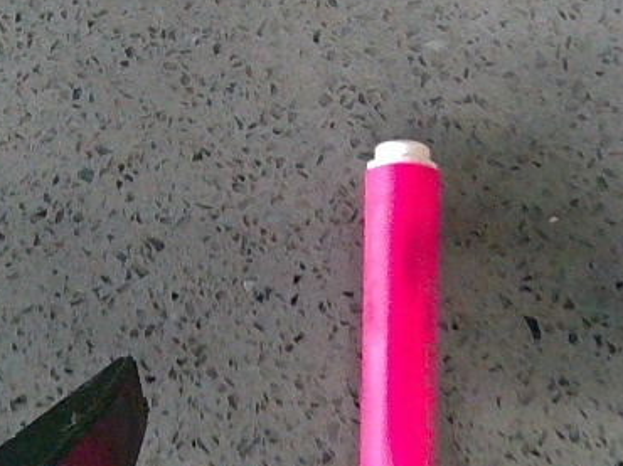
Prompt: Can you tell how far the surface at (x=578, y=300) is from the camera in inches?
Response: 5.5 inches

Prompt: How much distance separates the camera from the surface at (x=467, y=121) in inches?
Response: 5.8 inches

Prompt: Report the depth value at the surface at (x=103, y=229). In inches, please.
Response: 6.3 inches

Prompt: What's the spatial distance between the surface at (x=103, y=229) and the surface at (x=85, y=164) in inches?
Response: 0.7 inches

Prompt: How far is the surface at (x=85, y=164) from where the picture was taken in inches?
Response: 6.4 inches

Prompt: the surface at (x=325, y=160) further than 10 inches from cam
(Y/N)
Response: N

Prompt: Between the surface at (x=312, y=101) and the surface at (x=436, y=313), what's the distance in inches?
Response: 2.2 inches

